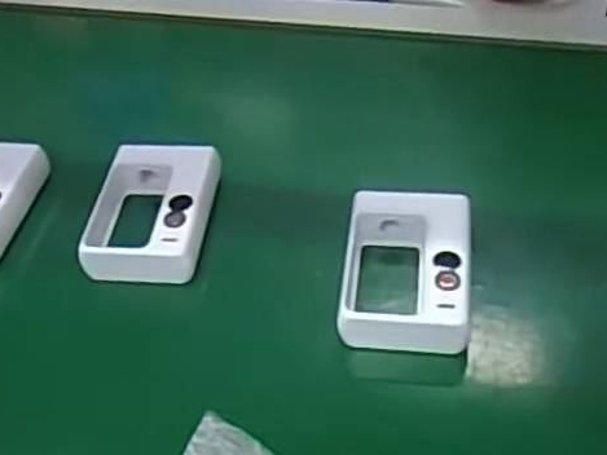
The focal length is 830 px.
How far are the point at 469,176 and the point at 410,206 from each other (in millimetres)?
398

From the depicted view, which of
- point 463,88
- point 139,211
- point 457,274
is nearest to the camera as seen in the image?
point 457,274

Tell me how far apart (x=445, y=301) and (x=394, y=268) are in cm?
7.1

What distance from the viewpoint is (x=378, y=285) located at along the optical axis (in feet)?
1.59

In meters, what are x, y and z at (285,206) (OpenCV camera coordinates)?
(-0.011, -0.013, 0.513)

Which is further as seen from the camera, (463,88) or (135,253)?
(463,88)

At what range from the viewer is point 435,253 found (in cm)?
43.9

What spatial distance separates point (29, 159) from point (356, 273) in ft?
0.72

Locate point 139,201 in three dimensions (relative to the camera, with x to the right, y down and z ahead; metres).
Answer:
(-0.106, -0.017, 0.533)

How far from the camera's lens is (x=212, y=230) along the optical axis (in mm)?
507

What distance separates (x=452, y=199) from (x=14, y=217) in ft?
0.86

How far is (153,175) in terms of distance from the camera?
20.67 inches

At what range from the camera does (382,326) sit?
420mm

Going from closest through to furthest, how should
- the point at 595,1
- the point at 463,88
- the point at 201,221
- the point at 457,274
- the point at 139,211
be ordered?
the point at 457,274
the point at 201,221
the point at 139,211
the point at 595,1
the point at 463,88

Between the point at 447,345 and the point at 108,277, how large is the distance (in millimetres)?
190

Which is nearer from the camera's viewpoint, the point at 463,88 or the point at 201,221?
the point at 201,221

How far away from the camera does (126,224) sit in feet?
1.73

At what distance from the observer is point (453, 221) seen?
452 mm

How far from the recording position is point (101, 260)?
1.517ft

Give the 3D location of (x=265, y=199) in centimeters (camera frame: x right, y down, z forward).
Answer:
(-2.3, -1.7, 51.6)

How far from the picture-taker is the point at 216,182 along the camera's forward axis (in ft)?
1.67

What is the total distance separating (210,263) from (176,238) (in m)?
0.05

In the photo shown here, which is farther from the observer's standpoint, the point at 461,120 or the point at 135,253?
the point at 461,120
